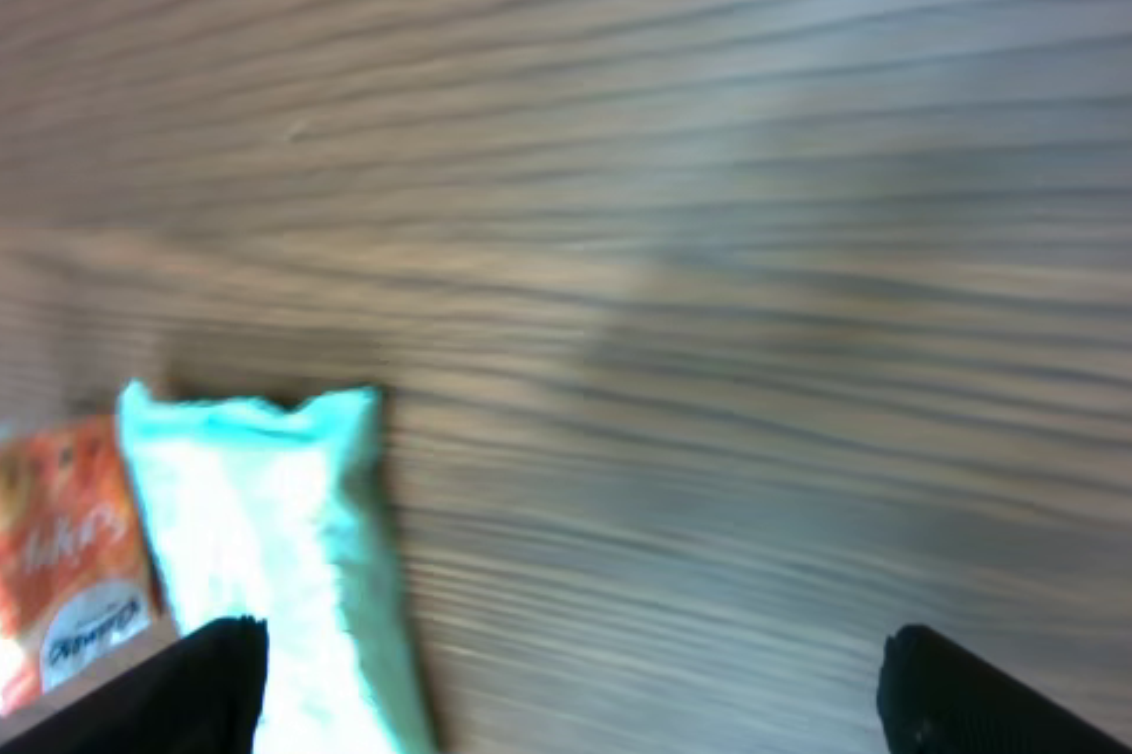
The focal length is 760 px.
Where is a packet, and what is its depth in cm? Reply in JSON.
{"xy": [258, 490], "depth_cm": 18.8}
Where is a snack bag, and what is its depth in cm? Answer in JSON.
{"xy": [17, 523], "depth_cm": 20.5}
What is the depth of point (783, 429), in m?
0.171
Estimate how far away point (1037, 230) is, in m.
0.146
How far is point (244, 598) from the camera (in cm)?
20.7
